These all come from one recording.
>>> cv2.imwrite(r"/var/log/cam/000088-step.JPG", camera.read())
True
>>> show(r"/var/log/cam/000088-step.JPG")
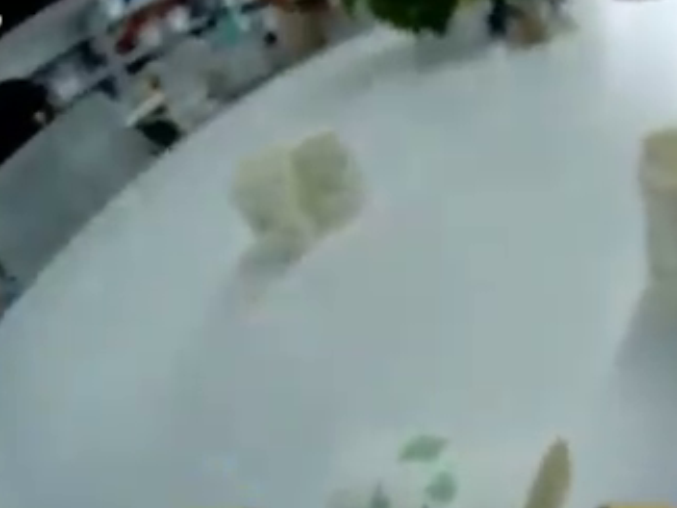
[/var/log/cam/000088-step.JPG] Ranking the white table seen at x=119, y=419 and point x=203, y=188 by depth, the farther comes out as point x=203, y=188.
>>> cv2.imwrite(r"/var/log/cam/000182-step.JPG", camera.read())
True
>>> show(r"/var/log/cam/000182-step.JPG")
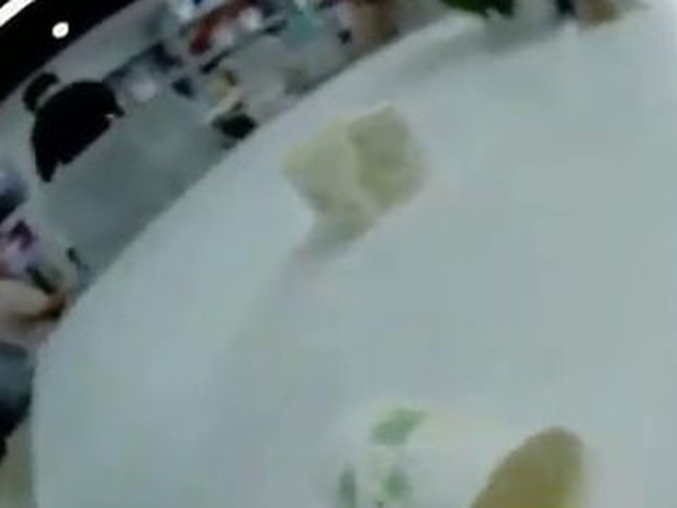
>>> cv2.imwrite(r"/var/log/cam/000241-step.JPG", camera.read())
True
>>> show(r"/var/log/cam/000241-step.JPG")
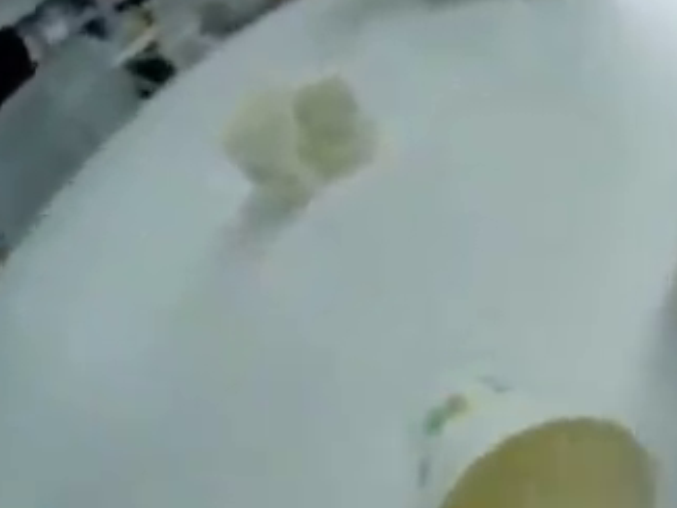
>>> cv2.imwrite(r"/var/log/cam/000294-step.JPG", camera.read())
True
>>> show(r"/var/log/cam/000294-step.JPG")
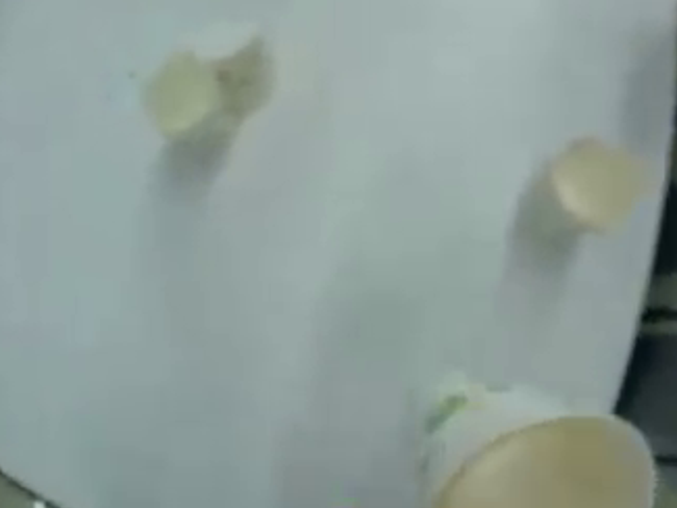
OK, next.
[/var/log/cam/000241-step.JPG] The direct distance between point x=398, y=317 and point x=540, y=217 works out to five inches.
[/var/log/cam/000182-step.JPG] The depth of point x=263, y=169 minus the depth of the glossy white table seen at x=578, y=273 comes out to twenty-one inches.
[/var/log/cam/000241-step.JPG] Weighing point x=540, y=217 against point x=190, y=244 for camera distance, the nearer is point x=540, y=217.
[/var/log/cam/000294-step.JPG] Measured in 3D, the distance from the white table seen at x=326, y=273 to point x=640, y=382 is thirteen inches.
